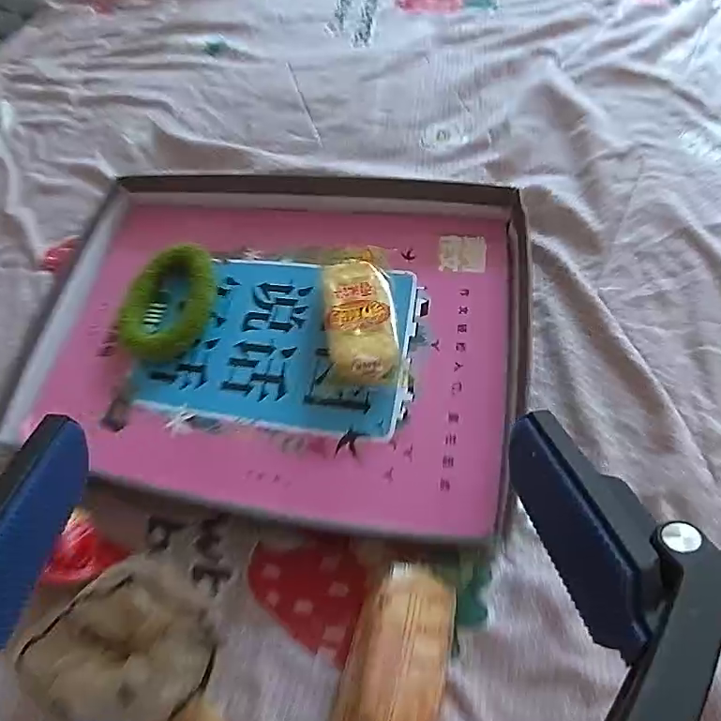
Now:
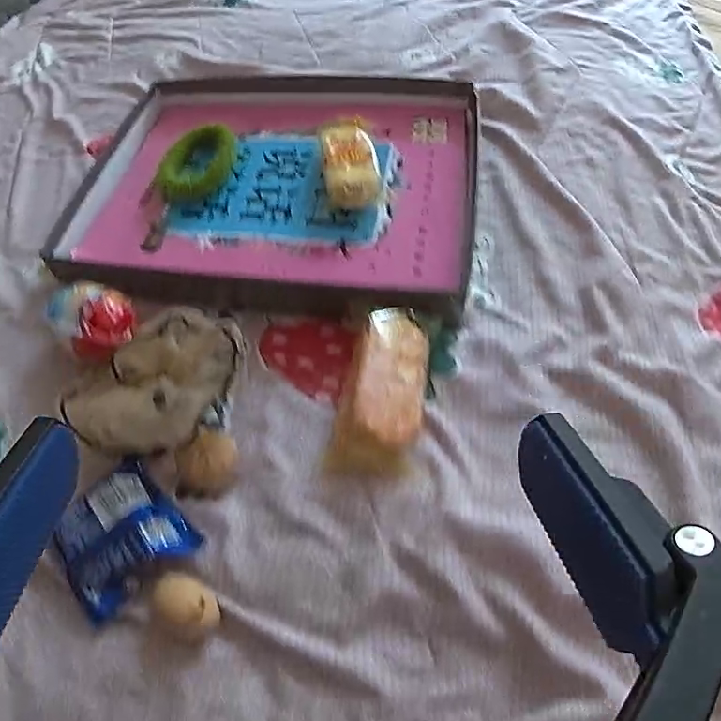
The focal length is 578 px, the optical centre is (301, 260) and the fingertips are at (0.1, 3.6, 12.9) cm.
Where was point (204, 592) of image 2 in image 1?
out of view
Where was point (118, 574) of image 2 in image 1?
out of view
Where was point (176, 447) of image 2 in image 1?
out of view
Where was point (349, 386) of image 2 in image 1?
[357, 652]
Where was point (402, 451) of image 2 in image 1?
out of view
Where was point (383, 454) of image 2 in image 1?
out of view
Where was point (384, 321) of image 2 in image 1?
[401, 585]
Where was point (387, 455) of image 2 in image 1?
out of view
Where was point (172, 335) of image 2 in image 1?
[138, 591]
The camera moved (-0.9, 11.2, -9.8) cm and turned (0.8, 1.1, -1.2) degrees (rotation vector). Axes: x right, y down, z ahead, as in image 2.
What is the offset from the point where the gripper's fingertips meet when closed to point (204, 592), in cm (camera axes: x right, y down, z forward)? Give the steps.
Same point in image 1: out of view, so can't triangulate
Estimated depth: about 23.1 cm
Right of the camera: about -4.5 cm
Down from the camera: about 15.2 cm
Offset = (right, down, depth) - fingertips = (-4.5, 15.2, 23.1) - (0.1, 3.6, 12.9) = (-4.6, 11.6, 10.2) cm
Between the fingers? no
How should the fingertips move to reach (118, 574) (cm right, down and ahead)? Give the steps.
Same point in image 1: out of view, so can't triangulate
Estimated depth: about 24.0 cm
Right of the camera: about -8.9 cm
Down from the camera: about 15.2 cm
Offset = (right, down, depth) - fingertips = (-8.9, 15.2, 24.0) - (0.1, 3.6, 12.9) = (-9.0, 11.6, 11.1) cm
Between the fingers? no
